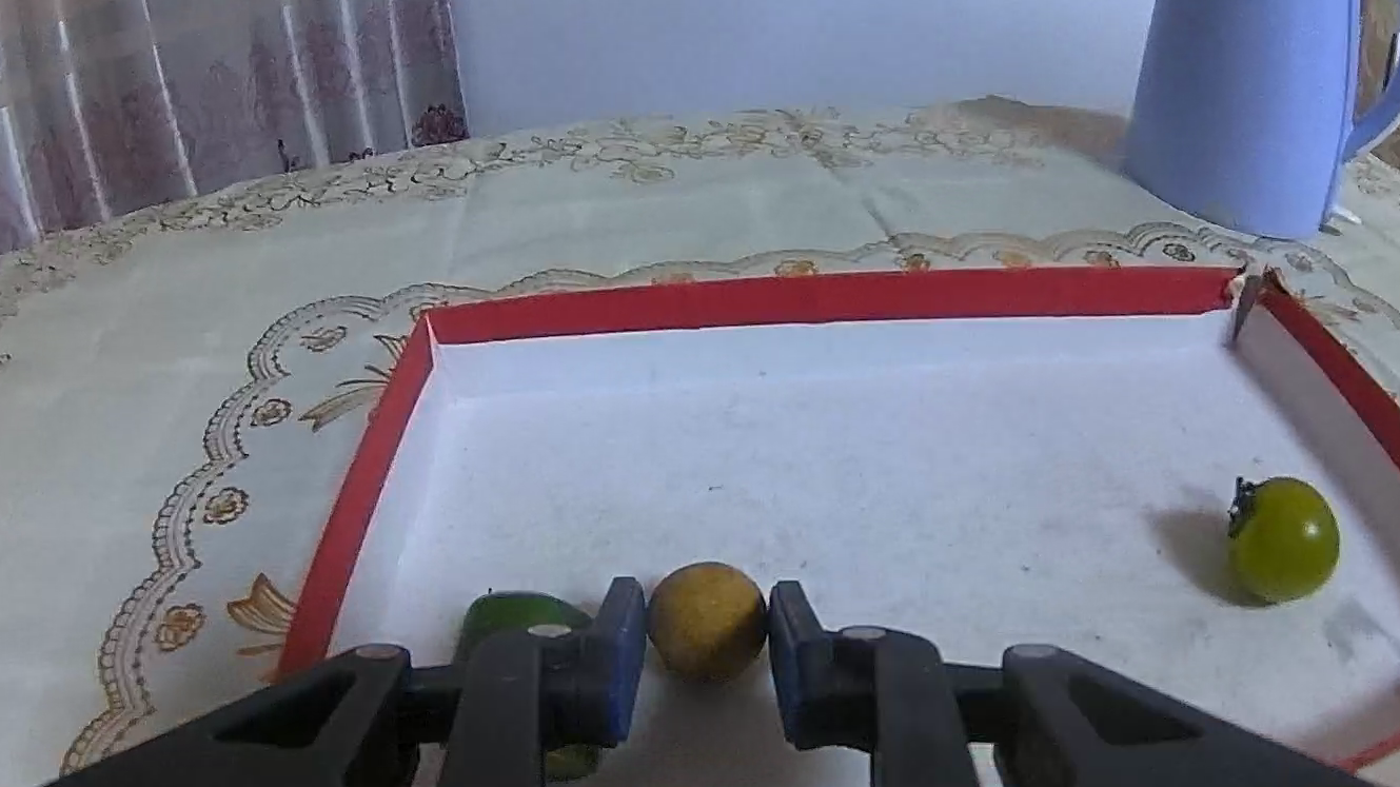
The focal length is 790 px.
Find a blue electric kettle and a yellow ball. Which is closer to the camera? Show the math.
Blue electric kettle: pixel (1245, 131), depth: about 37.0 cm
Yellow ball: pixel (707, 625), depth: about 14.7 cm
Comparison: 14.7 < 37.0
Answer: yellow ball
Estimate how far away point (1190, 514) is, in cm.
20.7
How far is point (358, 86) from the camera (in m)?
1.015
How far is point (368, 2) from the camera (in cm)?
98.3
